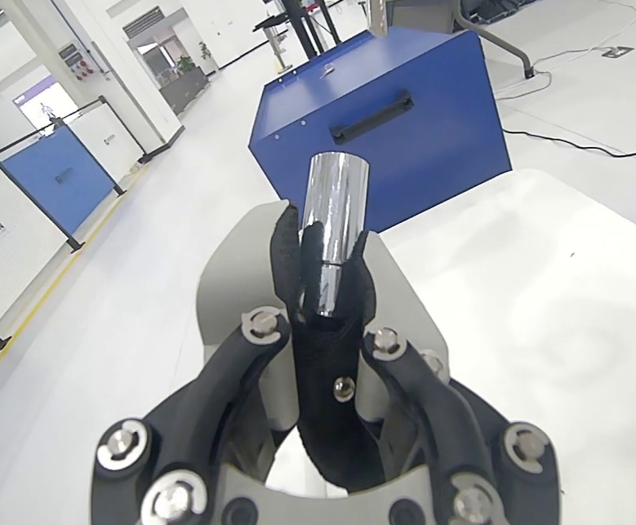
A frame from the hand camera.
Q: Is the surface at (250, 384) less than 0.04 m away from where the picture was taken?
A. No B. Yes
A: A
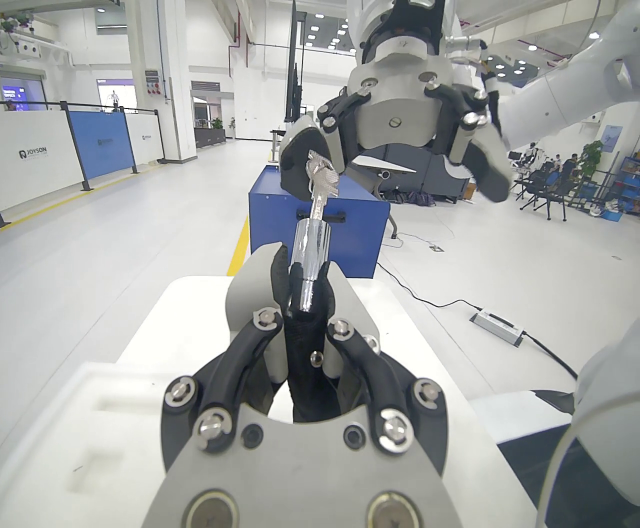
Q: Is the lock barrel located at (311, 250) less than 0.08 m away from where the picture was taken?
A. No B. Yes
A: A
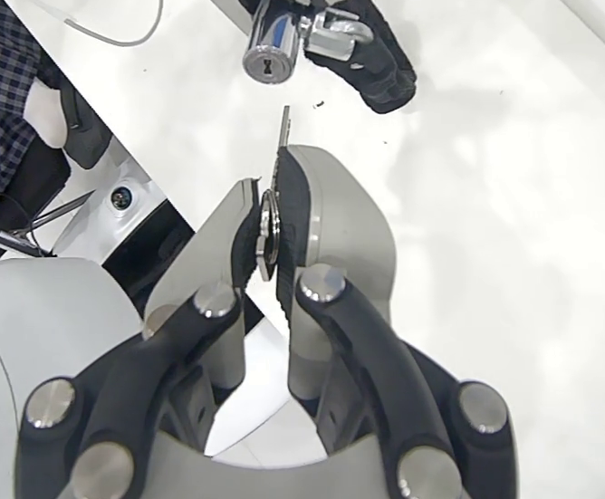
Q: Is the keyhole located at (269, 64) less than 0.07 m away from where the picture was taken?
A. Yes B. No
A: B
